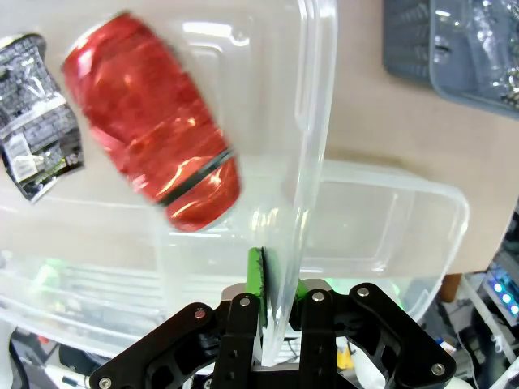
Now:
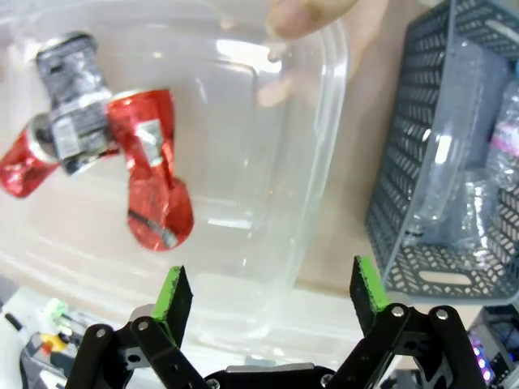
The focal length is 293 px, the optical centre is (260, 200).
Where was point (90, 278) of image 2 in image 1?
[69, 207]
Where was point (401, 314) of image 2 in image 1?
on the gripper
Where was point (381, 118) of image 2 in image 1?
out of view
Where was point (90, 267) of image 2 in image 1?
[68, 190]
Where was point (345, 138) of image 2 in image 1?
out of view
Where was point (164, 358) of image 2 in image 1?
on the gripper
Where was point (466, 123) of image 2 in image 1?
out of view
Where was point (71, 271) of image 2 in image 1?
[48, 206]
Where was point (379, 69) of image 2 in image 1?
out of view
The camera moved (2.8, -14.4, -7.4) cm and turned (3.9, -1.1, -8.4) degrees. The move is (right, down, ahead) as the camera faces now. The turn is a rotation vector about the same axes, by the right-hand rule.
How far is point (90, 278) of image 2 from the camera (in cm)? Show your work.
In image 1: (69, 207)
Lens distortion: too large to triangulate
Estimated depth ≈ 44.6 cm
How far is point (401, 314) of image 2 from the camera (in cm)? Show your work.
In image 1: it moves with the camera, so can't triangulate
Estimated depth ≈ 9.0 cm
